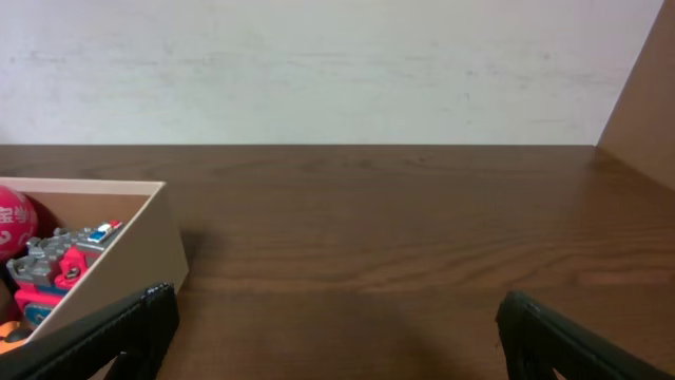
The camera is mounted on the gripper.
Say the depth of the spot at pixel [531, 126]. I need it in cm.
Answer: 61.1
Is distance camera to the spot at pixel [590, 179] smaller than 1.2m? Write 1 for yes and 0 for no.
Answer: 1
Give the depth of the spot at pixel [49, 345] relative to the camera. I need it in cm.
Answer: 6.2
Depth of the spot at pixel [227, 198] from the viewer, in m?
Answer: 0.455
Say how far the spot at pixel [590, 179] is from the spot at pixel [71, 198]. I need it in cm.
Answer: 66.8
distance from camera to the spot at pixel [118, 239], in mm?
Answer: 221
